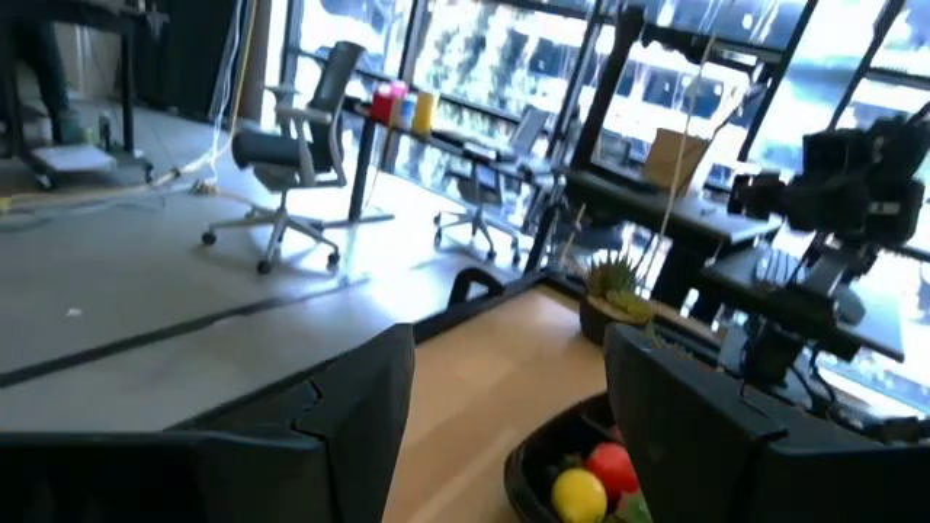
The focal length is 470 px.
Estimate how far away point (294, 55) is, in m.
4.242
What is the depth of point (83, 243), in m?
1.994
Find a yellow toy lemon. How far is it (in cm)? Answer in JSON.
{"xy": [579, 496], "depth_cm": 36.3}
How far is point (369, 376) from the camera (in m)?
0.077
